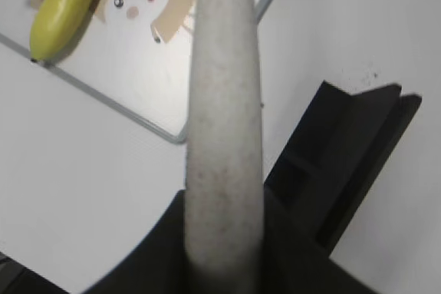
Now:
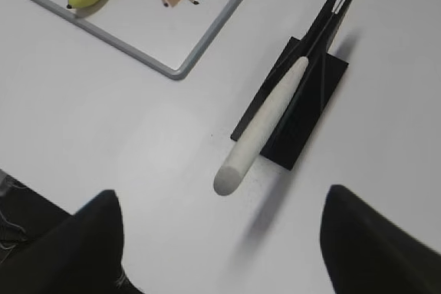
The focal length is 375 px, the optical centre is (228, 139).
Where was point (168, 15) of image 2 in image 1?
[161, 57]
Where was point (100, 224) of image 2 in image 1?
on the gripper
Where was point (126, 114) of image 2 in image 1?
[123, 192]
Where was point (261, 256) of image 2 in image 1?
out of view
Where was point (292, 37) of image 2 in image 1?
[324, 83]
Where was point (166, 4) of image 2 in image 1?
[157, 40]
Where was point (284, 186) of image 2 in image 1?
hidden
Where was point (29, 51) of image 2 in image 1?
[1, 110]
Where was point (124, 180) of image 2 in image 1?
hidden
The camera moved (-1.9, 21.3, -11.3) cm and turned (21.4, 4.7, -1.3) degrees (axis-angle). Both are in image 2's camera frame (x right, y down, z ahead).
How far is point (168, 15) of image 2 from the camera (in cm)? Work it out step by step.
In image 1: (161, 57)
Lens distortion: small
With the camera's turn undone = (161, 57) rotated by (-21.4, -4.7, 1.3) degrees = (130, 197)
Parallax in y = 197 - 15 = 182 px
Pixels from centre = 197 - 139 = 58 px
Depth = (focal length · move down - pixels from centre · move ahead) / parallax = (375 · 21.3 - 58 · (-11.3)) / 182 = (7987.5 - (-655.4)) / 182 = 8642.9 / 182 = 47.5 cm
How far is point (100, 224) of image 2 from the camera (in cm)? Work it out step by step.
In image 1: it moves with the camera, so can't triangulate
Depth ≈ 9.9 cm
